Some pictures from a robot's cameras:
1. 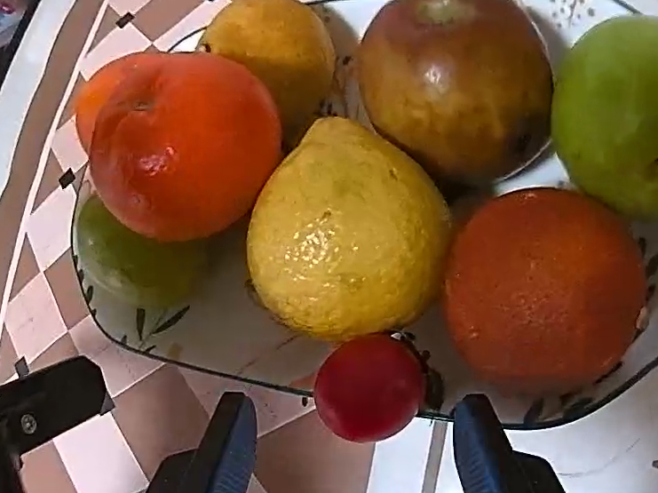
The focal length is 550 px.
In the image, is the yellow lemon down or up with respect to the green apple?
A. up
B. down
B
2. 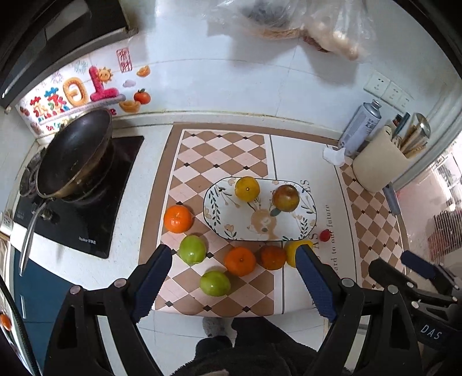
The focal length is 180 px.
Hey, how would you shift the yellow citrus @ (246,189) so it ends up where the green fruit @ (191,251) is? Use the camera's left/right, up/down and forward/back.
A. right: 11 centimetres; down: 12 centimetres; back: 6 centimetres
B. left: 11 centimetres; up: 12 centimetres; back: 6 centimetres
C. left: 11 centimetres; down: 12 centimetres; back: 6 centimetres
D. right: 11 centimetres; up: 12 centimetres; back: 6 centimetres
C
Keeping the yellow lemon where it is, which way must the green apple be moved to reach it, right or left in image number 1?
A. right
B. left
B
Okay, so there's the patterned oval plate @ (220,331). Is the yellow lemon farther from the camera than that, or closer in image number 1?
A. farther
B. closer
B
